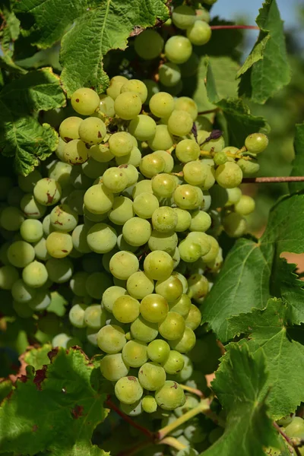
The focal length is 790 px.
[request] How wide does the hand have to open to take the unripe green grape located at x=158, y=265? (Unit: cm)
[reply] Roughly 1.5cm.
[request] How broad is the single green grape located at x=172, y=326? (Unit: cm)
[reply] Roughly 1.5cm.
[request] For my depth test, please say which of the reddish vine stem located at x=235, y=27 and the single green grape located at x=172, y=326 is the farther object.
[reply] The reddish vine stem.
